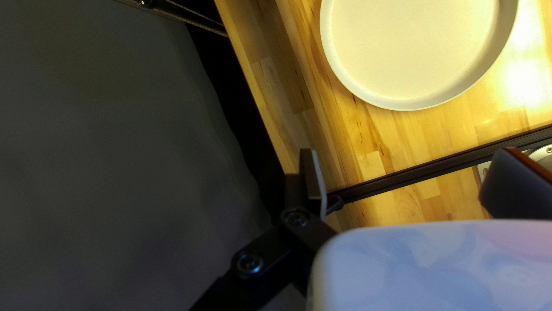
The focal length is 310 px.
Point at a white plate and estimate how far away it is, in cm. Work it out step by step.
Location: (412, 49)
Edge pixels: (325, 55), (498, 55)
Span in the image = 498 - 325 = 173 px
Physical span ~ 22.5 cm
Distance = focal length * physical span / span in the image = 310 * 22.5 / 173 = 40.3 cm
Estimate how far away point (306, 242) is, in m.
0.094
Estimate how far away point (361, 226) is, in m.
0.523
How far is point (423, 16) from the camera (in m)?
0.418
